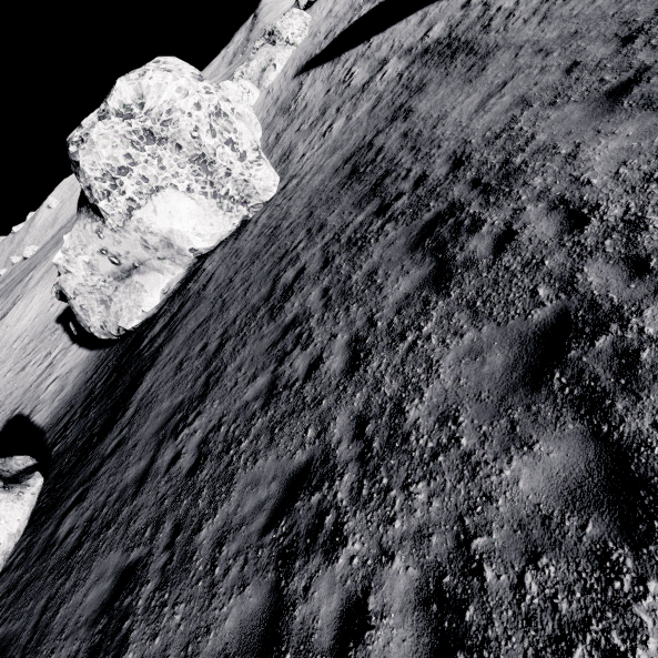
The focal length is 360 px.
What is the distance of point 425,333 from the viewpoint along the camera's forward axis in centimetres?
578

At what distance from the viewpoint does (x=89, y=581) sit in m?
7.24

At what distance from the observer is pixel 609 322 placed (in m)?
4.09

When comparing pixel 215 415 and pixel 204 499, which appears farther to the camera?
pixel 215 415

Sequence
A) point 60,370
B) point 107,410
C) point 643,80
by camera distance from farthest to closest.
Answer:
point 60,370
point 107,410
point 643,80

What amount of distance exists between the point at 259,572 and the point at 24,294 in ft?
196

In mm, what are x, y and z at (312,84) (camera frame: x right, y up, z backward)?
(-1207, 17776, -25569)

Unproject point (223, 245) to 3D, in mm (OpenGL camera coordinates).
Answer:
(-5526, 4380, -18571)

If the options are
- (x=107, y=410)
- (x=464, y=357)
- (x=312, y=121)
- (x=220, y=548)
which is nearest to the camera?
(x=464, y=357)

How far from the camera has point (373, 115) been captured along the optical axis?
609 inches

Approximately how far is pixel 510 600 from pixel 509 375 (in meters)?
2.31

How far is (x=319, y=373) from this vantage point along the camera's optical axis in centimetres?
686

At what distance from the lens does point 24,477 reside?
12.7 meters

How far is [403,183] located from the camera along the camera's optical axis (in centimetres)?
983

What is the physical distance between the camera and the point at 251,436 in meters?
6.94

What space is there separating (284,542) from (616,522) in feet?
12.5

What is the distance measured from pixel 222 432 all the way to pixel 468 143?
360 inches

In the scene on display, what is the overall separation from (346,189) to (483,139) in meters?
4.82

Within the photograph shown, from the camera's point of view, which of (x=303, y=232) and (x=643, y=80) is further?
(x=303, y=232)

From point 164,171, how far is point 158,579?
572 inches

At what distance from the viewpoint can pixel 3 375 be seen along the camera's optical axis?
36006 mm

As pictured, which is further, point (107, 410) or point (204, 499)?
point (107, 410)

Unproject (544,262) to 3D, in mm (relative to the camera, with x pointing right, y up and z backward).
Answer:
(3167, 983, -5203)
